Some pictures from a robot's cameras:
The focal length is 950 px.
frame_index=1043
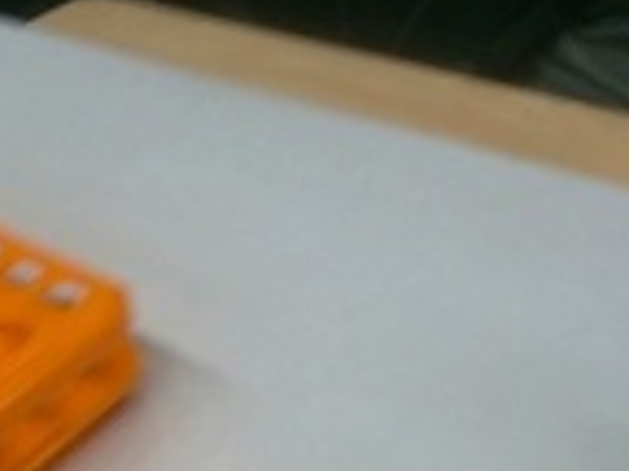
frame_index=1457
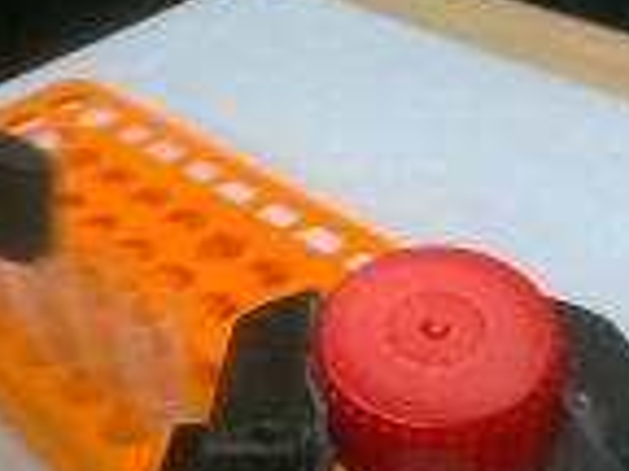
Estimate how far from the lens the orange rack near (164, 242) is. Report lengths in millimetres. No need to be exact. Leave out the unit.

329

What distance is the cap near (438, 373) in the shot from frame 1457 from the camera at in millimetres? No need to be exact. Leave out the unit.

71

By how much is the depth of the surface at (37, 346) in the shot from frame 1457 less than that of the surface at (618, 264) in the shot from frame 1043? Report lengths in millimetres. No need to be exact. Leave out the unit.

93

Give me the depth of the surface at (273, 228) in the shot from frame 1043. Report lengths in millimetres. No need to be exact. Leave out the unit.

414

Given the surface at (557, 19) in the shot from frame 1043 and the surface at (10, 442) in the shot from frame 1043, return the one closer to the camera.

surface at (10, 442) in the shot from frame 1043

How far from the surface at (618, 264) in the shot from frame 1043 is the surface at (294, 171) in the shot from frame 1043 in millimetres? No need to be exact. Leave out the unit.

156

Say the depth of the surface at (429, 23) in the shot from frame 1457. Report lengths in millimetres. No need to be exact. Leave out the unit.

601

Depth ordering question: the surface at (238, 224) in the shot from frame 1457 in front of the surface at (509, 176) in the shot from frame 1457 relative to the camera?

Yes

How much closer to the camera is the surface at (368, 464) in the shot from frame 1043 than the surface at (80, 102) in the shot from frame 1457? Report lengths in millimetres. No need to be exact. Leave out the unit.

127

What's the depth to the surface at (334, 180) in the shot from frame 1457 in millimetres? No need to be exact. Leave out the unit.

434

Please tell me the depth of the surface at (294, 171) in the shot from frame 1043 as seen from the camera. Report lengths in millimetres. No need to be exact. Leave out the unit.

451

